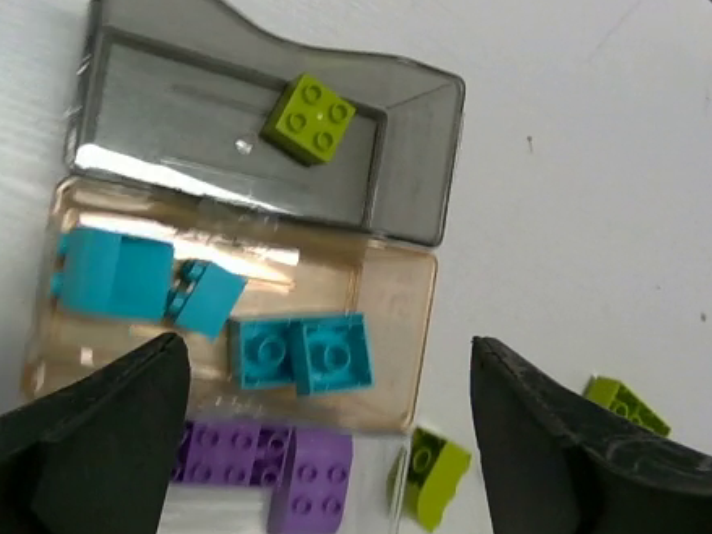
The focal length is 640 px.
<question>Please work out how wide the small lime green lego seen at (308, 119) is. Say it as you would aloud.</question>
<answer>three centimetres</answer>
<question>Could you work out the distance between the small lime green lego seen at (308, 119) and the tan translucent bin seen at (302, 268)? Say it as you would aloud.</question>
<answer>eight centimetres</answer>
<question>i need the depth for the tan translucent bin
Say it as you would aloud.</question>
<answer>thirty-three centimetres</answer>
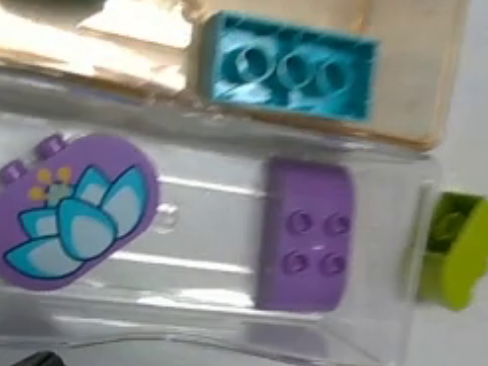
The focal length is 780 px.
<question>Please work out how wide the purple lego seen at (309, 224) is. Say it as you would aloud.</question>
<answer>four centimetres</answer>
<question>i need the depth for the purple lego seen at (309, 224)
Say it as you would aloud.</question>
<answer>thirty-one centimetres</answer>
